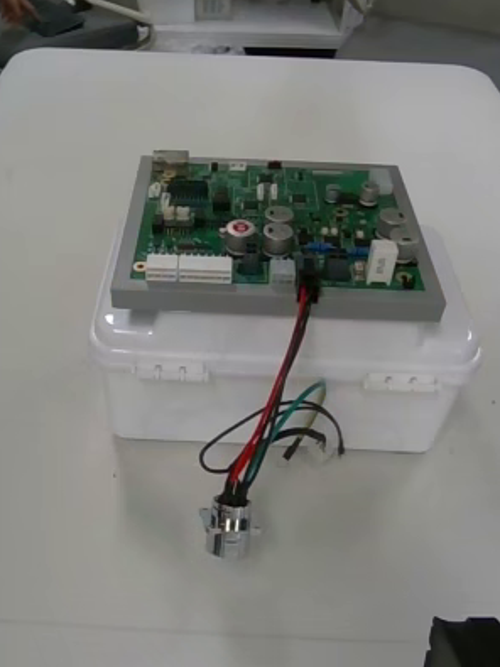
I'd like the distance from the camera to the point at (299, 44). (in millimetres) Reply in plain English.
The z-distance from the camera to the point at (299, 44) is 2644 millimeters.
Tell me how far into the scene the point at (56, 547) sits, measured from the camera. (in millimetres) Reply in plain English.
The point at (56, 547) is at a depth of 423 millimeters.
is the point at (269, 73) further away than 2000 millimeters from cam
No.
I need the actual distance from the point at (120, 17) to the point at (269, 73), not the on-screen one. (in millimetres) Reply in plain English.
The distance separating the point at (120, 17) and the point at (269, 73) is roughly 988 millimeters.
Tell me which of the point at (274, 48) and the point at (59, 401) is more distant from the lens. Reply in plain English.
Between the point at (274, 48) and the point at (59, 401), the more distant from the lens is the point at (274, 48).
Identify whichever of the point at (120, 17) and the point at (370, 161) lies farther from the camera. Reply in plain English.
Out of the point at (120, 17) and the point at (370, 161), the one further from the camera is the point at (120, 17).
